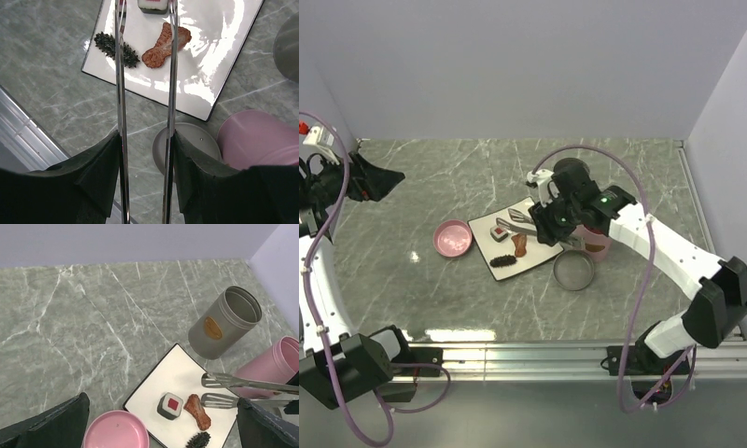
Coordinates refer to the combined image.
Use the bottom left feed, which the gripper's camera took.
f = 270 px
[request] Left or right of the claw is the food near 196,411?
[reply] Right, no doubt.
[request] What distance lies between the plate near 167,376 and the tips of the gripper?
[reply] Something like 16.7 inches.
[request] Give me the depth of the food near 196,411.
[reply] Maybe 22.1 inches.
